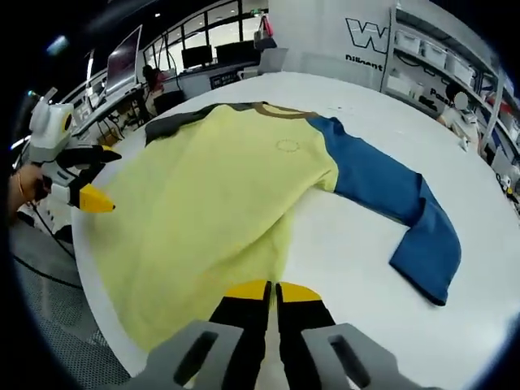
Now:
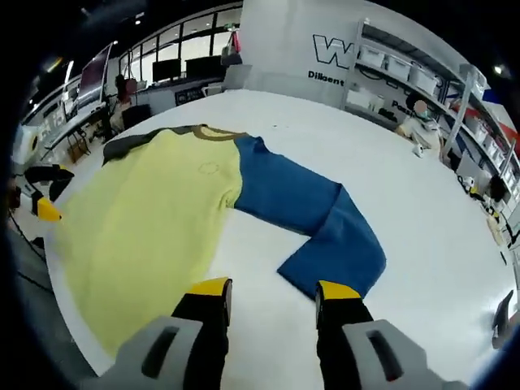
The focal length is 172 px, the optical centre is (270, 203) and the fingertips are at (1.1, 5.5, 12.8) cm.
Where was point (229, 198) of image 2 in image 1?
[326, 180]
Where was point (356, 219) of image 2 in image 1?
[441, 213]
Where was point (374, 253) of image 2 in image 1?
[455, 249]
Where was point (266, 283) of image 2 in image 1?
[380, 276]
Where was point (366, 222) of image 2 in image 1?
[447, 216]
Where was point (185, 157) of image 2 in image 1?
[254, 133]
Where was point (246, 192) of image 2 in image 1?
[343, 174]
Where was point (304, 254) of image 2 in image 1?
[409, 246]
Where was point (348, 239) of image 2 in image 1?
[438, 232]
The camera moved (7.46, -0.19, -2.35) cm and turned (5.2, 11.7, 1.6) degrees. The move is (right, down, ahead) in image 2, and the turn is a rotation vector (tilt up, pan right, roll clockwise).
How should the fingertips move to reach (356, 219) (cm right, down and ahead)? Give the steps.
Same point in image 1: (441, 213)
Lens distortion: too large to triangulate
Depth ≈ 18.7 cm
Right of the camera ≈ 10.3 cm
Down from the camera ≈ 2.0 cm
Offset = (right, down, depth) - fingertips = (10.3, 2.0, 18.7) - (1.1, 5.5, 12.8) = (9.2, -3.5, 5.9) cm
Would closing now pinch that exact spot? no
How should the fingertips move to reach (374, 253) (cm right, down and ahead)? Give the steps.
Same point in image 1: (455, 249)
Lens distortion: too large to triangulate
Depth ≈ 16.4 cm
Right of the camera ≈ 11.9 cm
Down from the camera ≈ 5.8 cm
Offset = (right, down, depth) - fingertips = (11.9, 5.8, 16.4) - (1.1, 5.5, 12.8) = (10.8, 0.3, 3.6) cm
Would closing now pinch that exact spot? no
